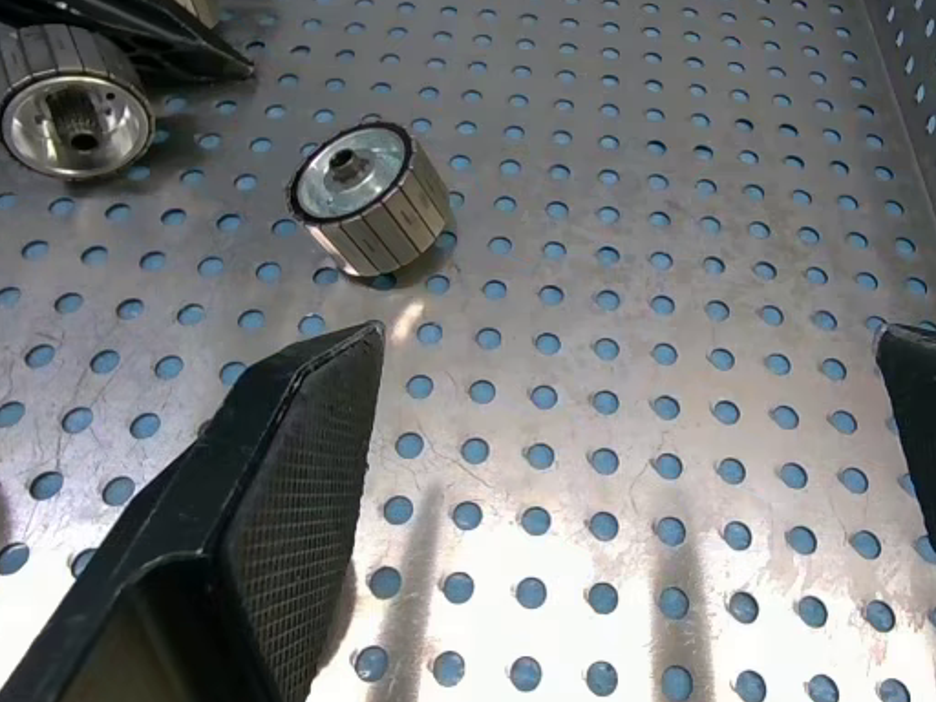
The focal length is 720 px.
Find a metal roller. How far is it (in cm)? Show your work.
Pixel: (370, 196)
Endpoints: (326, 142), (419, 255)
Size in pixels = √((419 - 326)² + (255 - 142)²) = 146 px
Physical size ≈ 3.8 cm
Distance = focal length · physical size / size in pixels = 720 · 3.8 / 146 = 18.7 cm
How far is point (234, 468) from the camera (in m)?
0.064
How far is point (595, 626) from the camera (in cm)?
14.6
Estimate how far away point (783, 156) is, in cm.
22.9
